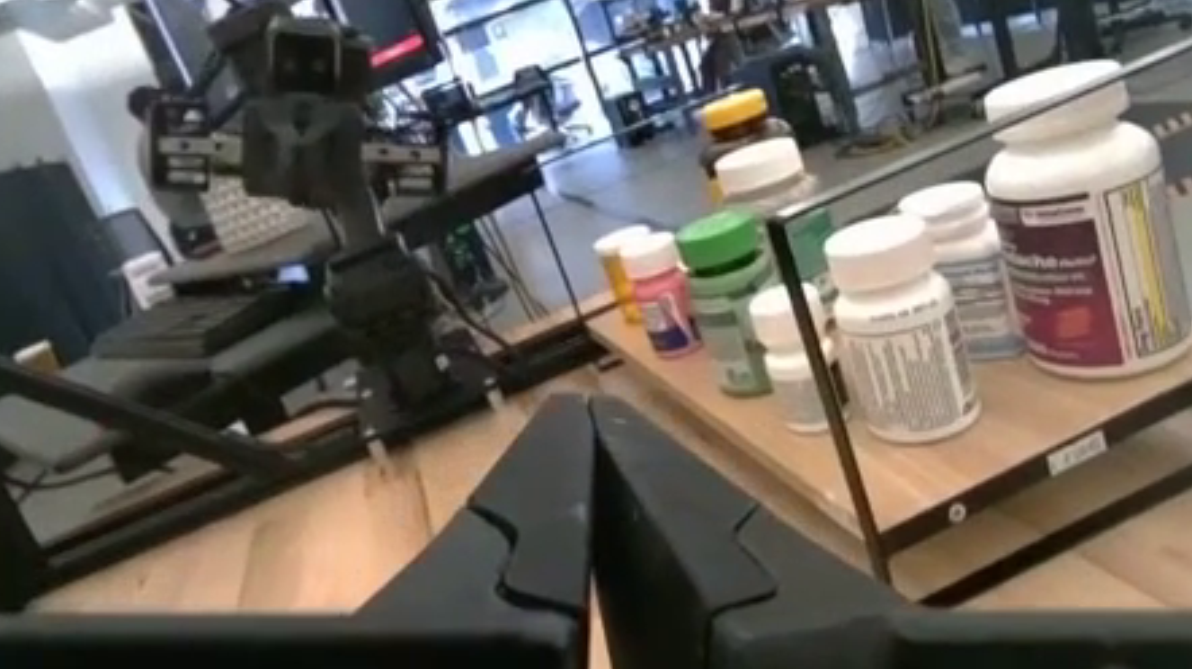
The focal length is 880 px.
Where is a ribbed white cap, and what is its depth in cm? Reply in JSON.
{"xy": [880, 249], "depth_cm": 37.1}
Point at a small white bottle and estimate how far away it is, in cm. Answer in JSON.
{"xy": [904, 352], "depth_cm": 37.6}
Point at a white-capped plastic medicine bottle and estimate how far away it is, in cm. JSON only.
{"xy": [1077, 165], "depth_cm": 35.4}
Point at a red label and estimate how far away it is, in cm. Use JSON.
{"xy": [1061, 281], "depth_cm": 37.1}
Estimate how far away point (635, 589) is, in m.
0.080
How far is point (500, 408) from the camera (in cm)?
73.4
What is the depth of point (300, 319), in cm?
104.2
